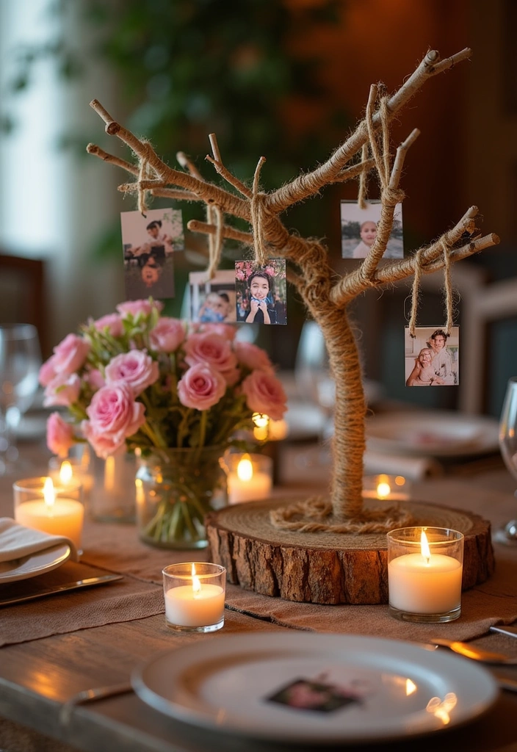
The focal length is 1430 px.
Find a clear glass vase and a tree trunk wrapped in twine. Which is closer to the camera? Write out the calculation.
Clear glass vase: pixel (179, 496), depth ≈ 147.6 cm
Tree trunk wrapped in twine: pixel (316, 267), depth ≈ 133.8 cm
Compare the depths: 133.8 < 147.6
Closer: tree trunk wrapped in twine
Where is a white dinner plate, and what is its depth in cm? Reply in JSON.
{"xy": [318, 677], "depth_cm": 105.5}
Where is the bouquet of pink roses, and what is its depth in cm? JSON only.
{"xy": [159, 407], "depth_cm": 145.3}
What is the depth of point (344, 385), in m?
1.351
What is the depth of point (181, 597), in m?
1.202
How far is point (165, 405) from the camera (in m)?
1.456
